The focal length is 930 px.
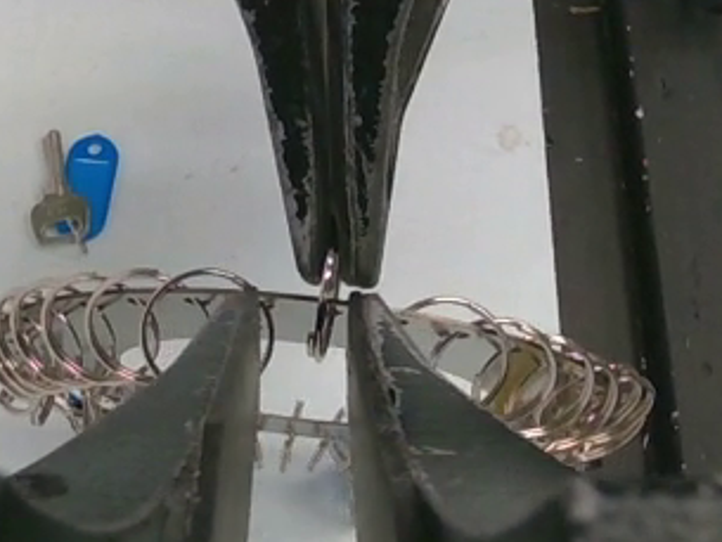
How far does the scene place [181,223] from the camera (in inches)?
15.23

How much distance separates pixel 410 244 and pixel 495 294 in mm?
41

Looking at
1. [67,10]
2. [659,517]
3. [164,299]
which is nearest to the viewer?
[659,517]

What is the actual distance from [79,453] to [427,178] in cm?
32.7

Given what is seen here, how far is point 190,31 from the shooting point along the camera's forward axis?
0.42 meters

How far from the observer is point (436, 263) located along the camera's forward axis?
1.279ft

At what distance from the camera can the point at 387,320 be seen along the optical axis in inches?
5.23

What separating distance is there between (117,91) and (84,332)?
0.827 ft

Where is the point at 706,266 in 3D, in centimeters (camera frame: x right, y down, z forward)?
(14.4, -0.3, 39.6)

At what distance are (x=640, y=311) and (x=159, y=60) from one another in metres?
0.24

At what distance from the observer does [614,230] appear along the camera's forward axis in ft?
1.34

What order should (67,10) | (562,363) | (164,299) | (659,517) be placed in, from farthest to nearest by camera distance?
(67,10) → (562,363) → (164,299) → (659,517)

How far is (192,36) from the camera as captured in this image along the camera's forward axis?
0.42 meters

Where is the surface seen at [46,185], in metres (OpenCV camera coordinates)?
(-0.135, -0.037, 0.388)

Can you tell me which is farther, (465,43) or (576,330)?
(465,43)

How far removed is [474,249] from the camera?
39.3 centimetres

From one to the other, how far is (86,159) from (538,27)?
220mm

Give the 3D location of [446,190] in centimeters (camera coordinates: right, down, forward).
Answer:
(3.6, -3.5, 40.1)

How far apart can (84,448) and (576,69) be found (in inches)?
15.25

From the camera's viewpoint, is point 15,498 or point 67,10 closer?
point 15,498

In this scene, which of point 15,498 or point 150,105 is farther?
point 150,105

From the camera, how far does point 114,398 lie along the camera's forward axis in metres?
0.18

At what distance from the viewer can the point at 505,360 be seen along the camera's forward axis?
0.577 ft
